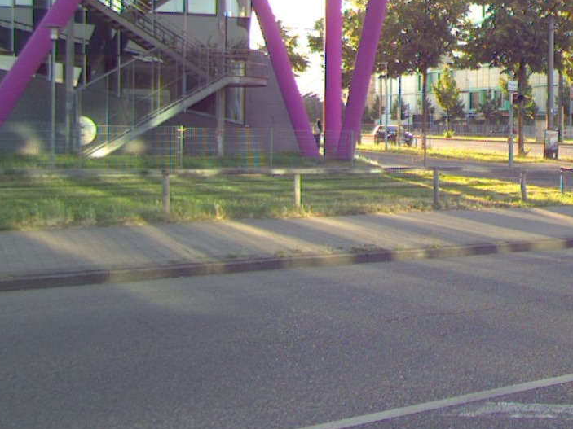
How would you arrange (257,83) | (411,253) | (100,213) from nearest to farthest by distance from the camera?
(411,253), (100,213), (257,83)

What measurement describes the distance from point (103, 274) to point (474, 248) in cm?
455

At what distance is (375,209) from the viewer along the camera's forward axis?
1370 cm

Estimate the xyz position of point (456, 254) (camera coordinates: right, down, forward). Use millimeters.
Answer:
(2148, 509, 10147)

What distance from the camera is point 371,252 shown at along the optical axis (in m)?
10.3

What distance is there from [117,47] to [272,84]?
7.15m

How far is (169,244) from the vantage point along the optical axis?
418 inches

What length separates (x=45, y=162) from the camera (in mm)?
25652

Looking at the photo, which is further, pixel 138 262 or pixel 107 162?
pixel 107 162

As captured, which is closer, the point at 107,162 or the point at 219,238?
the point at 219,238

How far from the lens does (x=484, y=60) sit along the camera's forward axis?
39.8 m

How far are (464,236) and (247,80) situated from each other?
25.2m

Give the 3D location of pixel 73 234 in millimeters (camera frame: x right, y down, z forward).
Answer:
(-2624, 213, 11288)

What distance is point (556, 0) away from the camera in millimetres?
35077

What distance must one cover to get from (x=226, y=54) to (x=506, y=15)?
43.3 feet

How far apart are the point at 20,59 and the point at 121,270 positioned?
22.0 metres

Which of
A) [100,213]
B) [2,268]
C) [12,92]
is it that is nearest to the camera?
[2,268]

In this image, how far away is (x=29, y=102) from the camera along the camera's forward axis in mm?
35423

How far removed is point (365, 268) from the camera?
9.31 metres

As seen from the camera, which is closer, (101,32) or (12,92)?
(12,92)

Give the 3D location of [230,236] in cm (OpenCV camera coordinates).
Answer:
(-68, 26, 1102)

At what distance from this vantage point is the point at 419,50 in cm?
4697

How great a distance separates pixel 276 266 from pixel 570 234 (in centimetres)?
457
